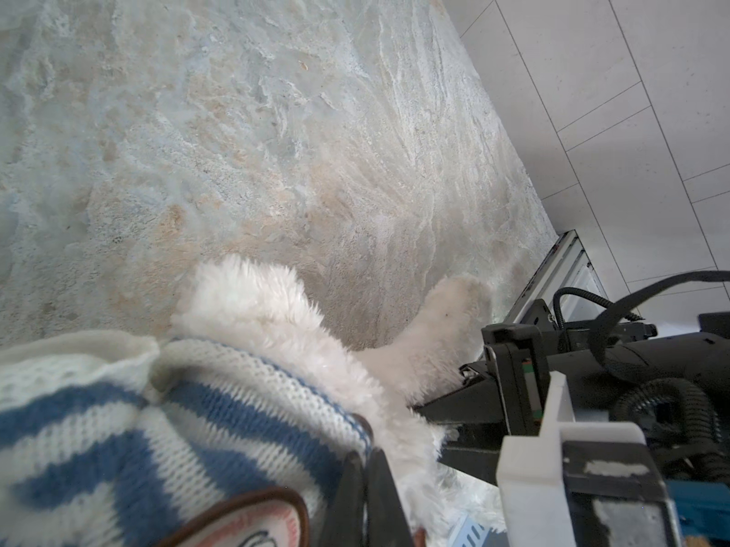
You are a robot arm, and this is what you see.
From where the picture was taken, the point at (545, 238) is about 57.3 cm away.
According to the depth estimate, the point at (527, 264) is 52.4 cm from the camera.
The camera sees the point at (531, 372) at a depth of 16.2 cm.
